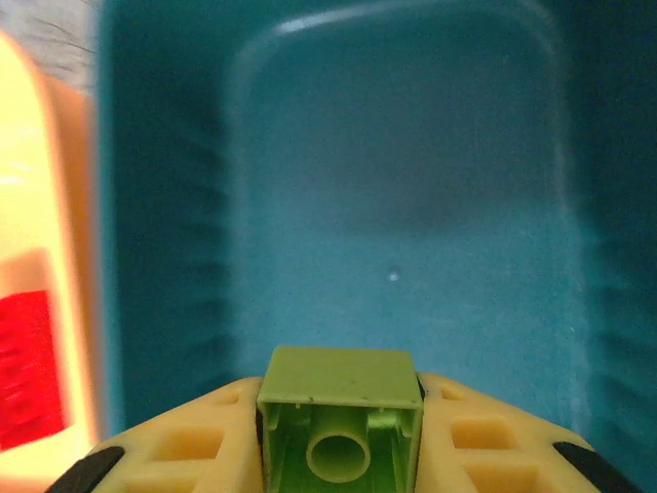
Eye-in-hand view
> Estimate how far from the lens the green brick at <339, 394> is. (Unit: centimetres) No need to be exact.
8 cm.
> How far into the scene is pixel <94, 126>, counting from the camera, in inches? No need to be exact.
5 in.
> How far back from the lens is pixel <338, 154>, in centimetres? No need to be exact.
17 cm.
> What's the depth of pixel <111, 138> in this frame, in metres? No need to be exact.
0.12 m.
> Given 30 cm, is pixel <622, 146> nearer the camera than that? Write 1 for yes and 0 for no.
1
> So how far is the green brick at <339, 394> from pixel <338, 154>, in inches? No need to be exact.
4 in.
